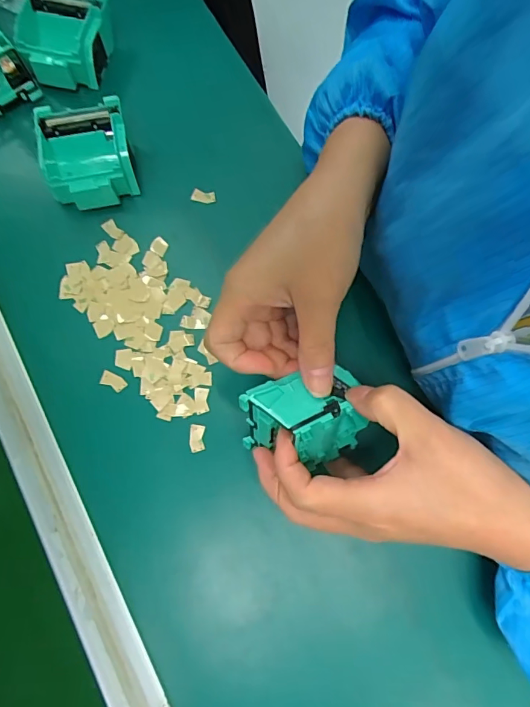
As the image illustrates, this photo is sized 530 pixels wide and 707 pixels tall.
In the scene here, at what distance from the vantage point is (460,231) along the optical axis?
225 mm

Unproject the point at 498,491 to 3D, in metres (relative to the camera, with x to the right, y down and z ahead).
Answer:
(0.121, 0.071, 0.235)

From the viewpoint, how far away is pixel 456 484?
23.6 cm

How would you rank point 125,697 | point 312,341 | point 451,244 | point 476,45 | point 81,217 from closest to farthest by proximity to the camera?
point 476,45 → point 451,244 → point 312,341 → point 125,697 → point 81,217

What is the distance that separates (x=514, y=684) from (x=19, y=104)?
608 mm

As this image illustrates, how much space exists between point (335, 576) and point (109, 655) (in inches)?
6.59

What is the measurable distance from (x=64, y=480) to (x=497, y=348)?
30.7 centimetres

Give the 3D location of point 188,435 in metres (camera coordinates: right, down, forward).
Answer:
(-0.059, 0.063, 0.351)

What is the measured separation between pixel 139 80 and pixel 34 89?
94 millimetres

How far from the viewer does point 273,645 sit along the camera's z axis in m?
0.324

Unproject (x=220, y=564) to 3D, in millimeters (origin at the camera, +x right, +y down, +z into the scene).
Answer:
(-33, 156, 337)

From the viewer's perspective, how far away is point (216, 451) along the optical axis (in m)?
0.350

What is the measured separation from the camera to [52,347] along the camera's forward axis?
36.8 cm

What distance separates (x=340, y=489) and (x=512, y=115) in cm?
19.6

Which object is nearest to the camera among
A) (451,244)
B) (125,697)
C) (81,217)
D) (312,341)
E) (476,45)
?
(476,45)

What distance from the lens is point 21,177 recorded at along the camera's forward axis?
1.326 ft

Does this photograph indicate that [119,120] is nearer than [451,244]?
No

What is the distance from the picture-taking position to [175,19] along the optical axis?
15.90 inches

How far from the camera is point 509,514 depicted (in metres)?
0.235

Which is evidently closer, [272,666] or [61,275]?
[272,666]

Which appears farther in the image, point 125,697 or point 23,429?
point 23,429

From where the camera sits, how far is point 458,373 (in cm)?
24.5

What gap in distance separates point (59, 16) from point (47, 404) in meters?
0.345
